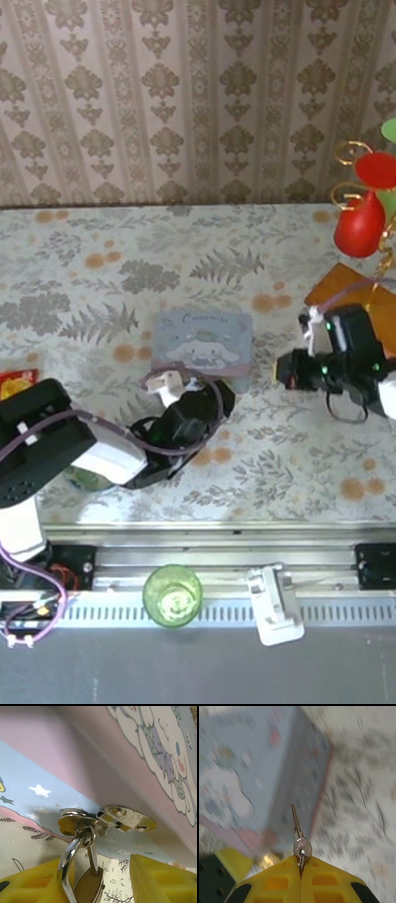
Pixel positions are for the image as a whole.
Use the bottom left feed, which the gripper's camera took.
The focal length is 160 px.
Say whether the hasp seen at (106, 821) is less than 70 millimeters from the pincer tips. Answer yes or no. yes
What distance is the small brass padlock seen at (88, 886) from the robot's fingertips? about 0.017 meters
